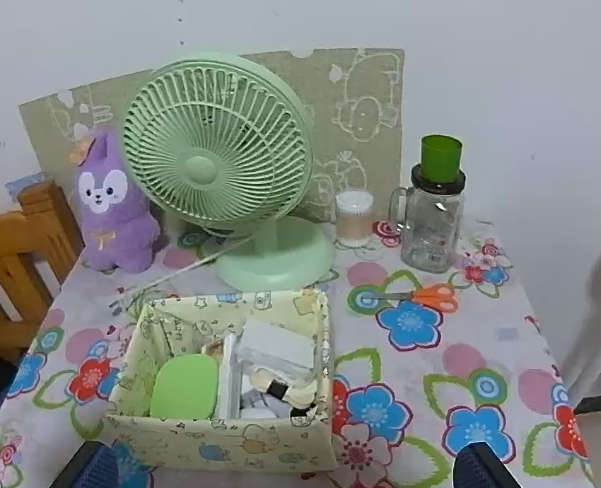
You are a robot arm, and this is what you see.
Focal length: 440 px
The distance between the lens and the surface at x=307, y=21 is 54.1 centimeters.
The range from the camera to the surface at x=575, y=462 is 34.3 centimeters.
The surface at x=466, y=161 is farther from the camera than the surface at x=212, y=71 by 27.1 centimeters.
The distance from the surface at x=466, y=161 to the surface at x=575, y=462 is 46.8 centimeters.
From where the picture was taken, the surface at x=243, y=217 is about 48.7 centimeters away.
